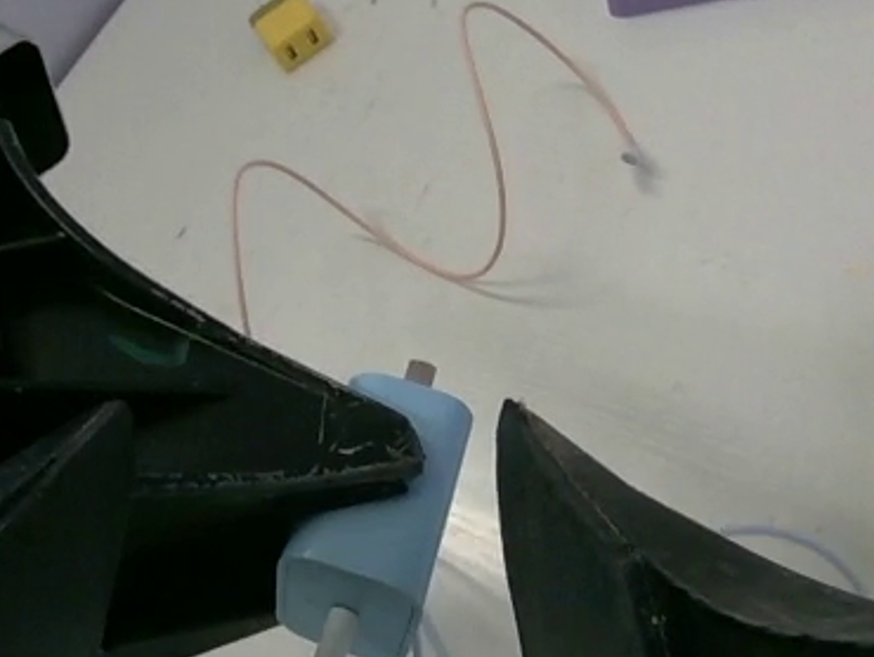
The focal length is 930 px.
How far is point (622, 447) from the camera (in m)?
0.41
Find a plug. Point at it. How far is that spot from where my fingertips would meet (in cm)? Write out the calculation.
Where the fingertips would meet: pixel (308, 432), depth ≈ 14.9 cm
Plug: pixel (289, 24), depth ≈ 62.2 cm
Forward = object depth - fingertip depth = 62.2 - 14.9 = 47.3 cm
Right of the fingertips ≈ -3.0 cm
Down from the fingertips ≈ -21.4 cm
Straight-line distance = √(forward² + right² + down²) = √(47.3² + (-3.0)² + (-21.4)²) = 52.0 cm
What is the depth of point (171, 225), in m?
0.61
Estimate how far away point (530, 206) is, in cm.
49.7
